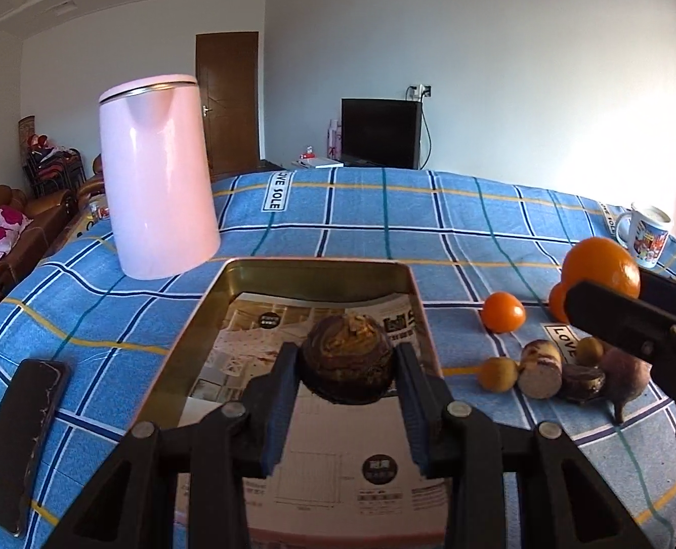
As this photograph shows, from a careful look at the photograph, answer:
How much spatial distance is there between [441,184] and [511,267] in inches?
7.16

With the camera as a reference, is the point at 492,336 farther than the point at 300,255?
No

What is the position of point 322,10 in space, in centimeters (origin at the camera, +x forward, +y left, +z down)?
(208.0, 16.3, -242.6)

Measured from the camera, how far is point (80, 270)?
27.5cm

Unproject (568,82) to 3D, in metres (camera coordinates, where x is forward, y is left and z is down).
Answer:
(0.836, -0.965, -0.809)

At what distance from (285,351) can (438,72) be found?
1843 mm

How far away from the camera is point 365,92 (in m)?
1.995

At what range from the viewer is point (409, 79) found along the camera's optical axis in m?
1.609

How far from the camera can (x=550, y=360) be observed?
165 millimetres

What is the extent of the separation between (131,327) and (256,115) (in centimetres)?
445.9

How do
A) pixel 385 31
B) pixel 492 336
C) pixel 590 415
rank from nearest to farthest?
pixel 590 415 → pixel 492 336 → pixel 385 31

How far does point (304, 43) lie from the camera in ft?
8.237

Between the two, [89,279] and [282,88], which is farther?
[282,88]

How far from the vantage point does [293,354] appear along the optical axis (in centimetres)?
11.0

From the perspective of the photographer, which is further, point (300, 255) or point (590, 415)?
point (300, 255)

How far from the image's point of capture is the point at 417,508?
11.9cm

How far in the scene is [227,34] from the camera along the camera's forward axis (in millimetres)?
3042

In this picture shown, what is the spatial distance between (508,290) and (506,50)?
1.437 metres

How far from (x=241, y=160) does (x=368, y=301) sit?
14.479ft

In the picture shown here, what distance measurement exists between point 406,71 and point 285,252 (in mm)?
1833

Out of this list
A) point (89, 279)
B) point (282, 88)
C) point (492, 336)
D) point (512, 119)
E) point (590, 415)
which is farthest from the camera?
point (282, 88)

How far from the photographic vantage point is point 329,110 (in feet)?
8.137

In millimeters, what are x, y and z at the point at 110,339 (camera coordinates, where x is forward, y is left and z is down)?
(210, 197, 56)
